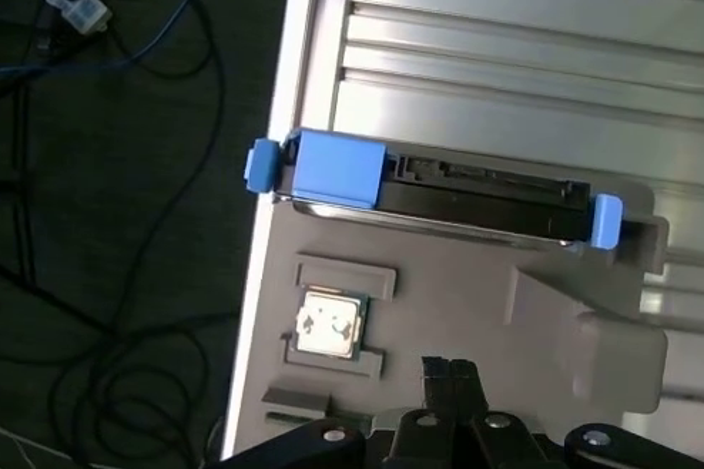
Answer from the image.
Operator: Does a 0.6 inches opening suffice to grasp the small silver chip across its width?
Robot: Nope.
